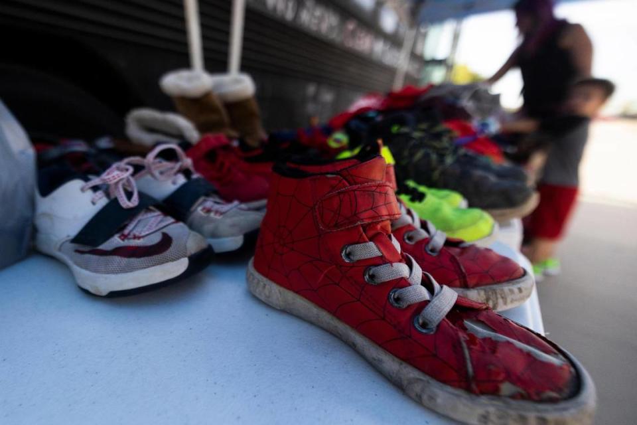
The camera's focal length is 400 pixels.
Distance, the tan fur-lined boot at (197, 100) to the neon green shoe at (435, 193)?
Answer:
40.3 cm.
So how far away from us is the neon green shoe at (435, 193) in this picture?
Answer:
53.0 cm.
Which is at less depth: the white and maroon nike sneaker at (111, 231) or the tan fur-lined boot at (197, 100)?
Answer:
The white and maroon nike sneaker.
